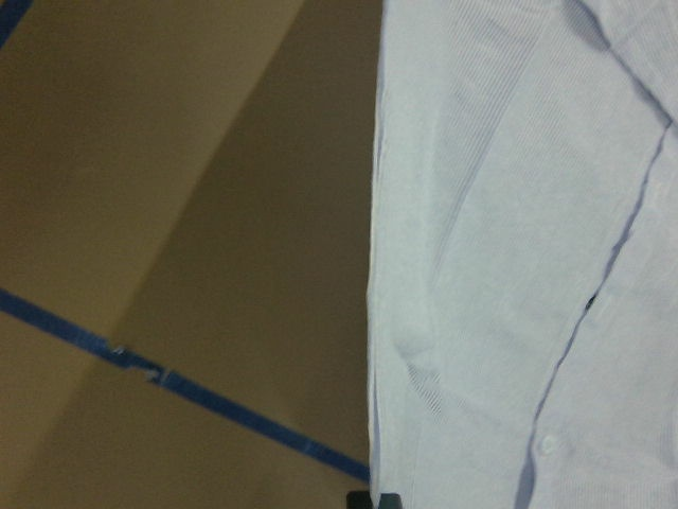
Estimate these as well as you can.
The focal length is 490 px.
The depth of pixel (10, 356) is 251 millimeters.
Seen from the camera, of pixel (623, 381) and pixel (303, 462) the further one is pixel (623, 381).
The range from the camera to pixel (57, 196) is 254 millimeters.
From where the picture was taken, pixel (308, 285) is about 298 millimeters away.
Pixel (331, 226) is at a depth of 299 millimeters.
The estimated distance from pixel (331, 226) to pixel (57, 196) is 148 millimeters.
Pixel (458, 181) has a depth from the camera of 295 millimeters.
